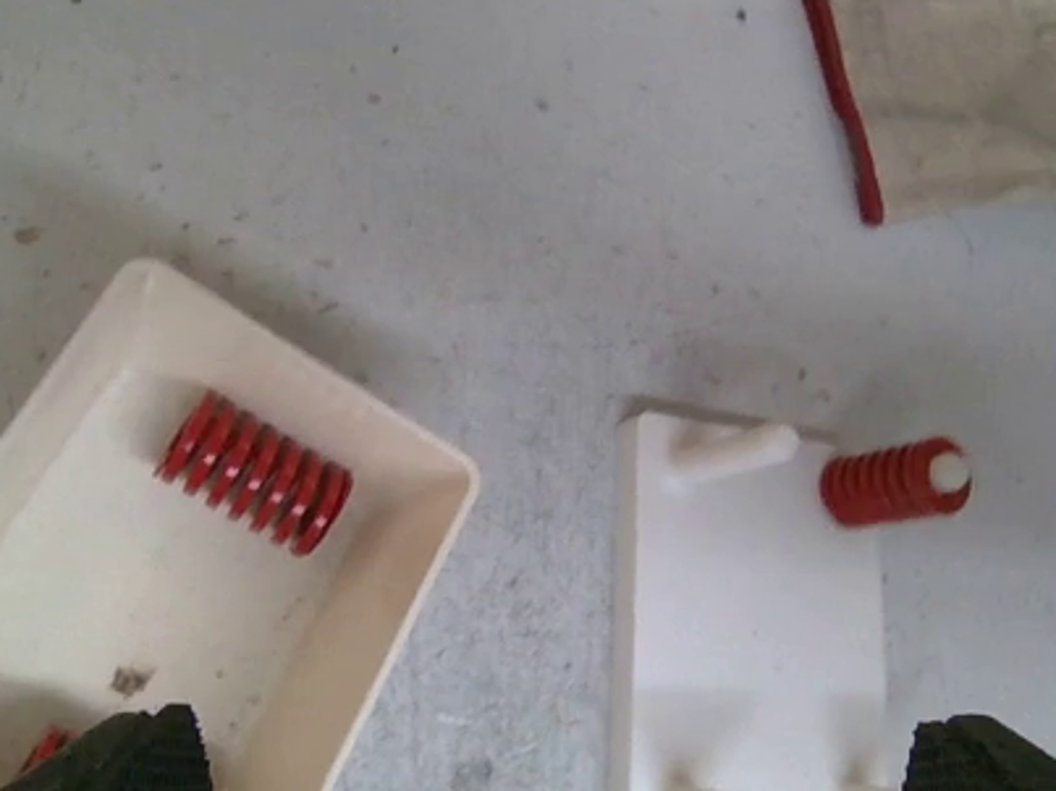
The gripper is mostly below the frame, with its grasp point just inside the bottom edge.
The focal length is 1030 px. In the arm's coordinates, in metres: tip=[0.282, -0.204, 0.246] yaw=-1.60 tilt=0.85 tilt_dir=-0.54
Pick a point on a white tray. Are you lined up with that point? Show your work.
White tray: pixel (74, 567)
Spot straight below the gripper: (181, 722)
Offset right in the image ~ -0.034 m
Offset up in the image ~ 0.043 m
Image right, in the arm's axes = (cos(yaw), sin(yaw)) = (cos(-1.60), sin(-1.60)) = (-0.029, -1.000)
Image up, in the arm's axes = (-sin(yaw), cos(yaw)) = (1.000, -0.029)
Move = offset right * image right + offset up * image up = -0.034 * (-0.029, -1.000) + 0.043 * (1.000, -0.029) = (0.044, 0.033) m
Goal = tip + move = (0.282, -0.204) + (0.044, 0.033) = (0.326, -0.171) m
Length of the move = sqrt(0.044**2 + 0.033**2) = 0.055 m
Lined up (within 0.02 m)? 0.055 >= 0.02, so no
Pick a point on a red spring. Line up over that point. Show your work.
Red spring: pixel (231, 457)
Spot straight below the gripper: (181, 722)
Offset right in the image ~ 0.003 m
Offset up in the image ~ 0.074 m
Image right, in the arm's axes = (cos(yaw), sin(yaw)) = (cos(-1.60), sin(-1.60)) = (-0.029, -1.000)
Image up, in the arm's axes = (-sin(yaw), cos(yaw)) = (1.000, -0.029)
Move = offset right * image right + offset up * image up = 0.003 * (-0.029, -1.000) + 0.074 * (1.000, -0.029) = (0.074, -0.005) m
Goal = tip + move = (0.282, -0.204) + (0.074, -0.005) = (0.356, -0.209) m
Length of the move = sqrt(0.074**2 + (-0.005)**2) = 0.074 m
Lined up before moving (within 0.02 m)? 0.074 >= 0.02, so no
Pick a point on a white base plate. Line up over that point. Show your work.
White base plate: pixel (748, 671)
Spot straight below the gripper: (181, 722)
Offset right in the image ~ 0.197 m
Offset up in the image ~ 0.015 m
Image right, in the arm's axes = (cos(yaw), sin(yaw)) = (cos(-1.60), sin(-1.60)) = (-0.029, -1.000)
Image up, in the arm's axes = (-sin(yaw), cos(yaw)) = (1.000, -0.029)
Move = offset right * image right + offset up * image up = 0.197 * (-0.029, -1.000) + 0.015 * (1.000, -0.029) = (0.009, -0.197) m
Goal = tip + move = (0.282, -0.204) + (0.009, -0.197) = (0.291, -0.401) m
Length of the move = sqrt(0.009**2 + (-0.197)**2) = 0.197 m
Lined up before moving (within 0.02 m)? 0.197 >= 0.02, so no
